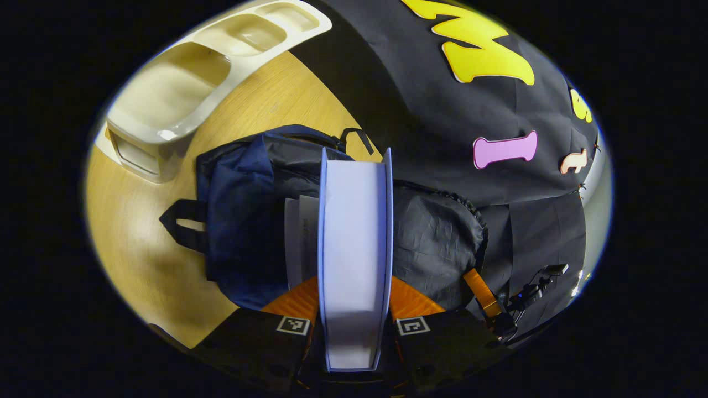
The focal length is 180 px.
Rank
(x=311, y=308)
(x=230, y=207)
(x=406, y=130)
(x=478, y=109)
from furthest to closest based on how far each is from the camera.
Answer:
(x=406, y=130), (x=478, y=109), (x=230, y=207), (x=311, y=308)

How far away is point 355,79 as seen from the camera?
1.116 ft

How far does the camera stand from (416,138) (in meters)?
0.509

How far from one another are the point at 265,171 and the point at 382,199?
0.530 ft

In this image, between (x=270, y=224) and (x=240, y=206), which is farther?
(x=270, y=224)

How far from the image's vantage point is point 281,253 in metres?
0.216

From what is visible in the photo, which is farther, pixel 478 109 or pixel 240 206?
pixel 478 109

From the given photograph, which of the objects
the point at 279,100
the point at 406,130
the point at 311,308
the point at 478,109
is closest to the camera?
the point at 311,308

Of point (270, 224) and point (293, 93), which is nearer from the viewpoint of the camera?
point (270, 224)

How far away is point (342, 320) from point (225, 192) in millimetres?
176

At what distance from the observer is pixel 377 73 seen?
1.021 ft

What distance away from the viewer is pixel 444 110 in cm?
36.8

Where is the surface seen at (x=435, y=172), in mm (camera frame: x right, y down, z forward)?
(333, -136, 653)

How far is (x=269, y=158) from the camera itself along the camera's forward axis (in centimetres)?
19.5

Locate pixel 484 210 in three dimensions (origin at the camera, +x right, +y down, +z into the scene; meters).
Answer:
(0.640, 0.048, 0.681)

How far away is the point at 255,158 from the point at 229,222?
8.9 centimetres

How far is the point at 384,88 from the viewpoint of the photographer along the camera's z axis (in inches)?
13.91

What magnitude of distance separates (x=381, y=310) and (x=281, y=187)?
20.6 cm

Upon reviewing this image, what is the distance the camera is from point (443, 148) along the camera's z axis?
0.510 metres

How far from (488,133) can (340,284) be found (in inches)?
23.29

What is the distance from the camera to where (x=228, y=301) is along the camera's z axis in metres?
0.147

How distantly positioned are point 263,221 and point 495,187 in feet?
2.774

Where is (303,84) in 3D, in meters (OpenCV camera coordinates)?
(-0.116, -0.313, 0.313)
